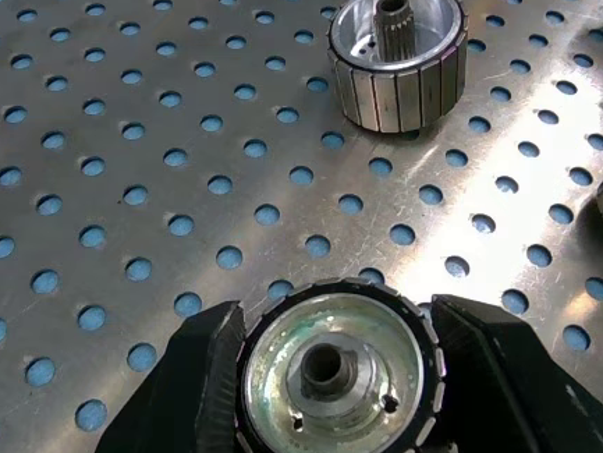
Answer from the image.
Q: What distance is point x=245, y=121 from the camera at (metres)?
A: 0.165
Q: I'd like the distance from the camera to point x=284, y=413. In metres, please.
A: 0.093
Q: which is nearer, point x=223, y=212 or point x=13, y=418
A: point x=13, y=418
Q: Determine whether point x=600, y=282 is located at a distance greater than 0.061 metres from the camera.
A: Yes.
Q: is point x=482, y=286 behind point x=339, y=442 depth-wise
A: Yes.
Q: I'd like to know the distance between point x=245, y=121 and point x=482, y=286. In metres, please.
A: 0.082
